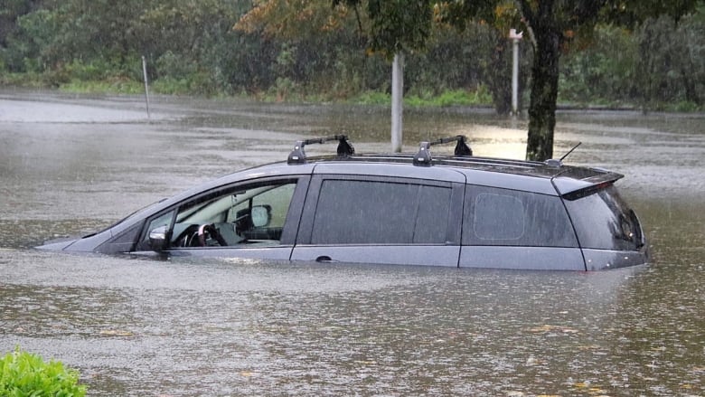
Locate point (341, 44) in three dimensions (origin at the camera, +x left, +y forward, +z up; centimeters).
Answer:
(47, 5562, 643)

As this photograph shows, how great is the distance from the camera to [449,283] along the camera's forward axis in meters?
8.16

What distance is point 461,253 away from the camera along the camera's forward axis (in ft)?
27.2

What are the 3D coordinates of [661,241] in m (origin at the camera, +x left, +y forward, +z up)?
(-3.08, 13.27, -0.42)

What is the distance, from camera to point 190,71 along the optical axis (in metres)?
65.5

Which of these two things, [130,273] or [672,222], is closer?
[130,273]

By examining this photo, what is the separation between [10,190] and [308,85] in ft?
127

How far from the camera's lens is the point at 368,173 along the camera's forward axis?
869 centimetres

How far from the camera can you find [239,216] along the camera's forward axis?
9500 millimetres

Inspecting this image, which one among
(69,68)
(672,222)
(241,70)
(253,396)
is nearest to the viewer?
(253,396)

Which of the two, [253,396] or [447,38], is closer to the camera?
[253,396]

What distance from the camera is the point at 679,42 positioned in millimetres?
43875

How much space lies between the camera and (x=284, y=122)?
38.1m

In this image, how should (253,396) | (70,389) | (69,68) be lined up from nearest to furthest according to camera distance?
(70,389) < (253,396) < (69,68)

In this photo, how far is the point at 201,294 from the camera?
822 cm

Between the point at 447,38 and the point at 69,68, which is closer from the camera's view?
the point at 447,38

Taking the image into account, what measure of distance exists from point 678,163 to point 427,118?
52.4 ft

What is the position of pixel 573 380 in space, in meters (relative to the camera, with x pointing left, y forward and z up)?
(-1.03, 6.18, -0.85)

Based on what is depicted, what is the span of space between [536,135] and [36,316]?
8855 millimetres

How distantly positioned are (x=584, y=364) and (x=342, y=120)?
3200 centimetres

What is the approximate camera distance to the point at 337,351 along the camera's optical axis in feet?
22.3

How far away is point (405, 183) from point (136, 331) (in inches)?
83.8

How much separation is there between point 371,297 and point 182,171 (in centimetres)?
1429
